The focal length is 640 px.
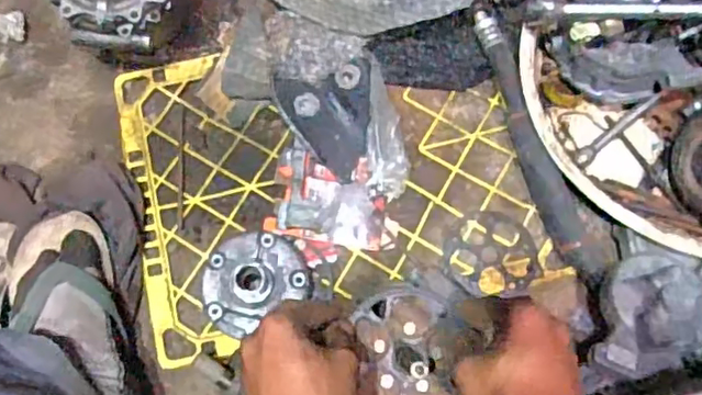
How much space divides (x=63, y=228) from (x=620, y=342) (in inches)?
20.43

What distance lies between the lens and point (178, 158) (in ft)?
2.185

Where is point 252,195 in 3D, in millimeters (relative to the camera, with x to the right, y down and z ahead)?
(-104, -2, 662)

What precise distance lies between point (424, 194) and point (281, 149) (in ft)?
0.513

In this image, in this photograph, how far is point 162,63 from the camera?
69.5 cm

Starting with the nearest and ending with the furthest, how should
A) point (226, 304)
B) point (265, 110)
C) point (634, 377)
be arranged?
point (634, 377) → point (226, 304) → point (265, 110)

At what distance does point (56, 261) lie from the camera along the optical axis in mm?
597

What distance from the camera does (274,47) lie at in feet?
2.216

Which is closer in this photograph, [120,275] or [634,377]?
[634,377]

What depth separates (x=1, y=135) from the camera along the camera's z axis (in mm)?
671

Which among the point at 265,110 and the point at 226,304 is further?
the point at 265,110

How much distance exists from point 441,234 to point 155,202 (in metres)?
0.295

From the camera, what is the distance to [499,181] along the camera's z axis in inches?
26.35

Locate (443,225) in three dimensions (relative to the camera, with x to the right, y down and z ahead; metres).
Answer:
(0.093, 0.028, 0.659)

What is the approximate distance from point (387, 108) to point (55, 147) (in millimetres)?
362

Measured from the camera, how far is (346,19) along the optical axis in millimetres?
667

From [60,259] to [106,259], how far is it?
42 millimetres

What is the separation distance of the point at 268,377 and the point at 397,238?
0.270 meters

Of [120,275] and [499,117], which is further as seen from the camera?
[499,117]

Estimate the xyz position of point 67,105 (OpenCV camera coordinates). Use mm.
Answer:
(-318, -103, 688)

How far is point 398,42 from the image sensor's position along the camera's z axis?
691 mm

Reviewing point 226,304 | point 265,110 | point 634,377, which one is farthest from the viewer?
point 265,110

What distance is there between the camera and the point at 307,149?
0.659 metres
